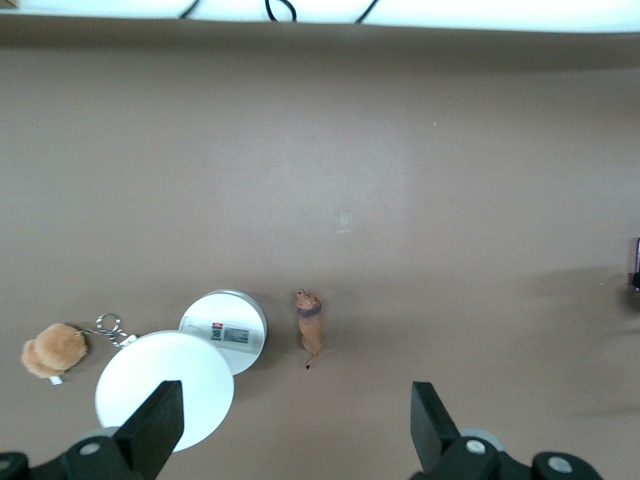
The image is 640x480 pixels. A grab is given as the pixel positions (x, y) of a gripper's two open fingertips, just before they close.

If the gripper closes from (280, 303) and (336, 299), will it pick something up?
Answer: Yes

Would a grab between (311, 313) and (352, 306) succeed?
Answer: No

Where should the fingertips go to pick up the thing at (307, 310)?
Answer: [[289, 321], [330, 325]]

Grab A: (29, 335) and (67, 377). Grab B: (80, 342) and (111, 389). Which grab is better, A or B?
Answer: A

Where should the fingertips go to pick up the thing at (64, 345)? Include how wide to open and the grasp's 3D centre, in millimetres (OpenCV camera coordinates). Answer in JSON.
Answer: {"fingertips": [[42, 325], [77, 371]], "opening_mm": 80, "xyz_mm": [-372, 148, 544]}

